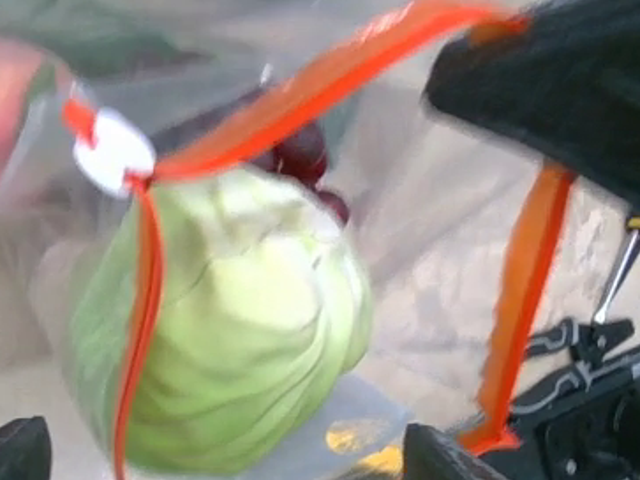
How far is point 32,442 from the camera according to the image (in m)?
0.122

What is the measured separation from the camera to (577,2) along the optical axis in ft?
0.544

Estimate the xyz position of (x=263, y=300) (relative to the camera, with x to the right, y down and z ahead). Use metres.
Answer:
(-0.016, 0.017, 0.203)

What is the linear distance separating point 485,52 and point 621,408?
512 millimetres

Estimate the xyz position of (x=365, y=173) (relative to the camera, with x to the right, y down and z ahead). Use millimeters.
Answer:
(29, -42, 508)

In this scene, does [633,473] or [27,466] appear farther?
[633,473]

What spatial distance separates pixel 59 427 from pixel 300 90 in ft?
0.874

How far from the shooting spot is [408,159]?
0.530 m

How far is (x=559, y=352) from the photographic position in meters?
0.599

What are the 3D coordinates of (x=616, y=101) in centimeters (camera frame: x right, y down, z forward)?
(6.1, -2.8, 16.7)

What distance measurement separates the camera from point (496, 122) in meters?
0.178

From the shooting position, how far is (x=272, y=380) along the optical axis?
0.206m

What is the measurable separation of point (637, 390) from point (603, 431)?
0.052m

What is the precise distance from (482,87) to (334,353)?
89 millimetres

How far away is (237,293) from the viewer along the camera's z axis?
0.200m

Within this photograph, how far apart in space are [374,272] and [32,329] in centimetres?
22.5

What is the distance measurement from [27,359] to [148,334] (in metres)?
0.213

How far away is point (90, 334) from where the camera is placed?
0.203 meters

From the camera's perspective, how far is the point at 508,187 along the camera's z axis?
1.922 ft
